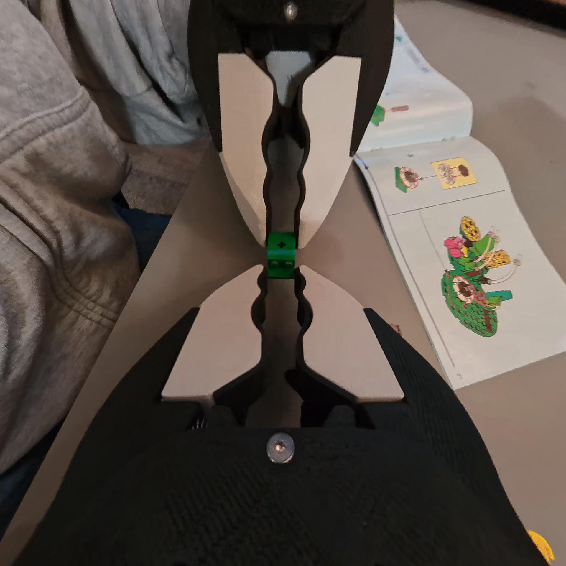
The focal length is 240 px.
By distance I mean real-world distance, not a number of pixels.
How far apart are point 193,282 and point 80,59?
0.20m

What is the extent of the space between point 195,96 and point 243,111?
4.91 inches

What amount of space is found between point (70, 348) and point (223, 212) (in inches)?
6.26

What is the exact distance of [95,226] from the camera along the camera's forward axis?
0.17 metres

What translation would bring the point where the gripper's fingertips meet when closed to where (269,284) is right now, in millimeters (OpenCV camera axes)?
(-9, 9, 22)

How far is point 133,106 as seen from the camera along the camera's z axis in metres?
0.21

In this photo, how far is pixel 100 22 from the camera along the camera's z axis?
16.5 cm

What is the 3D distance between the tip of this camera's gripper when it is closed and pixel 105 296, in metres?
0.17

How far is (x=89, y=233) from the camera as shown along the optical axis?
6.65 inches

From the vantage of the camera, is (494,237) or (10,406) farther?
(494,237)

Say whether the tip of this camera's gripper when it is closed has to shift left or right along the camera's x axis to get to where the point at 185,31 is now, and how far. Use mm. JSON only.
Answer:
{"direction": "left", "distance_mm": 67}

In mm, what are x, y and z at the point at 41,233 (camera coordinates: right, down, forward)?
(-130, -26, 128)

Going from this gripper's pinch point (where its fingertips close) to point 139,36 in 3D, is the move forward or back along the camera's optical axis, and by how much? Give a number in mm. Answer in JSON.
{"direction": "forward", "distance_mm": 24}

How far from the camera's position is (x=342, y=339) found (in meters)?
0.08

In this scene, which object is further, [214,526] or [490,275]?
[490,275]

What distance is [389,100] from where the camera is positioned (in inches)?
8.47

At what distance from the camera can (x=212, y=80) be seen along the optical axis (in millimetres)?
114

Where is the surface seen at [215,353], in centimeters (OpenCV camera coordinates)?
(-2.1, 2.2, 7.5)

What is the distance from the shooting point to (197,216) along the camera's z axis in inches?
7.00

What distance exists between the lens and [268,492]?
0.143ft

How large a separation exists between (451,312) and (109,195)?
293mm

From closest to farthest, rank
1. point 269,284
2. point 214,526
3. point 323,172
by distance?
point 214,526 < point 323,172 < point 269,284

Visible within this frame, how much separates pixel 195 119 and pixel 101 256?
0.488 feet

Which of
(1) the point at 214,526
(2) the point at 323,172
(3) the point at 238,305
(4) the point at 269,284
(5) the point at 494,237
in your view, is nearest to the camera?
(1) the point at 214,526

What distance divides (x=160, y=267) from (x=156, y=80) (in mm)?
159

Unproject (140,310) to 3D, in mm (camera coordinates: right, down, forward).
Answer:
(-92, 18, 152)
